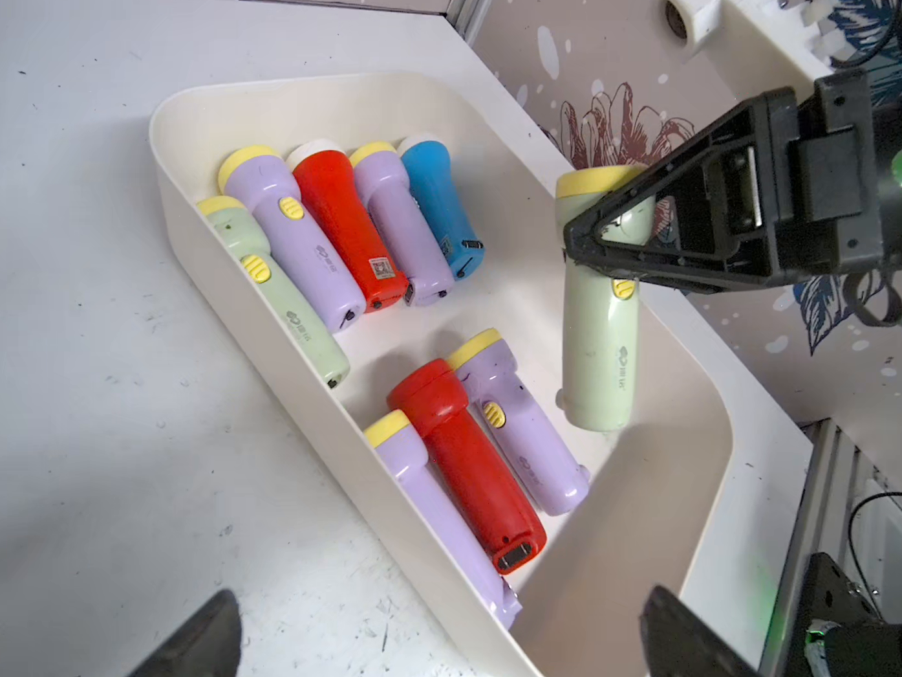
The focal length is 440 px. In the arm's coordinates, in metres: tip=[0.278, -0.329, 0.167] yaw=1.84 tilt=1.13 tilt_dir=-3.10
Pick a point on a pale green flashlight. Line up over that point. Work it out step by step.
Pale green flashlight: pixel (596, 355)
Spot straight below the gripper: (303, 647)
Error right in the image ≈ 0.098 m
Error up in the image ≈ 0.109 m
Image right, in the arm's axes = (cos(yaw), sin(yaw)) = (cos(1.84), sin(1.84)) = (-0.266, 0.964)
Image up, in the arm's axes = (-sin(yaw), cos(yaw)) = (-0.964, -0.266)
Move = error right * image right + error up * image up = 0.098 * (-0.266, 0.964) + 0.109 * (-0.964, -0.266) = (-0.131, 0.065) m
Goal = tip + move = (0.278, -0.329) + (-0.131, 0.065) = (0.147, -0.264) m
Length of the move = sqrt((-0.131)^2 + 0.065^2) = 0.146 m
Lined up before moving (within 0.02 m)? 0.146 >= 0.02, so no
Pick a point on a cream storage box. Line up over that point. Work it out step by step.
Cream storage box: pixel (714, 449)
Spot straight below the gripper: (303, 647)
Error right in the image ≈ 0.254 m
Error up in the image ≈ 0.112 m
Image right, in the arm's axes = (cos(yaw), sin(yaw)) = (cos(1.84), sin(1.84)) = (-0.266, 0.964)
Image up, in the arm's axes = (-sin(yaw), cos(yaw)) = (-0.964, -0.266)
Move = error right * image right + error up * image up = 0.254 * (-0.266, 0.964) + 0.112 * (-0.964, -0.266) = (-0.176, 0.215) m
Goal = tip + move = (0.278, -0.329) + (-0.176, 0.215) = (0.102, -0.114) m
Length of the move = sqrt((-0.176)^2 + 0.215^2) = 0.278 m
Lined up before moving (within 0.02 m)? 0.278 >= 0.02, so no
